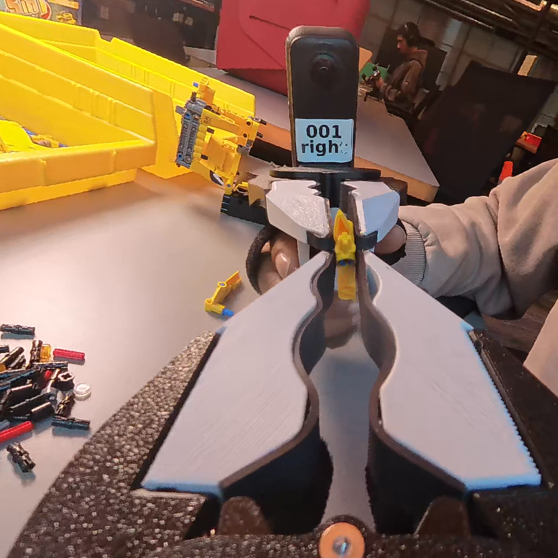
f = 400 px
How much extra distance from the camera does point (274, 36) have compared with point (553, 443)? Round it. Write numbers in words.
Ninety-two centimetres
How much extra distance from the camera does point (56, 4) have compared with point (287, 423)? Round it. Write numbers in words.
Fifty-eight centimetres
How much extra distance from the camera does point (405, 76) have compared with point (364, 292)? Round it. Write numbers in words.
Three hundred eighty-three centimetres
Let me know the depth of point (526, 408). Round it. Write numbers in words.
Seven centimetres
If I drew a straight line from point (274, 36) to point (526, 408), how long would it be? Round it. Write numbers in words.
One hundred nine centimetres
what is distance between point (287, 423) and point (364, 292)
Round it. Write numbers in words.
Six centimetres
